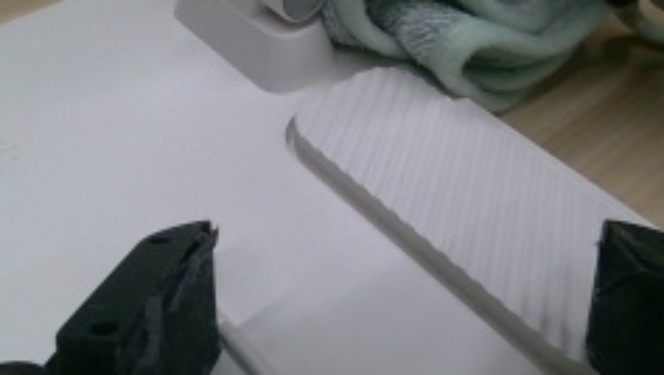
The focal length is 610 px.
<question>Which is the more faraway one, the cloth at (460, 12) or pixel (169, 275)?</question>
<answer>cloth at (460, 12)</answer>
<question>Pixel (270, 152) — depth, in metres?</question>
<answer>0.14</answer>
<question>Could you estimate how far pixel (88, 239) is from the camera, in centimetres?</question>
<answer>12</answer>
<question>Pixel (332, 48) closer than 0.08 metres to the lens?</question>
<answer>No</answer>
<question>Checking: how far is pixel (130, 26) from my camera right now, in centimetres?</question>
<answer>16</answer>
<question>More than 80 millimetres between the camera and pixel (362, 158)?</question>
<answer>Yes</answer>
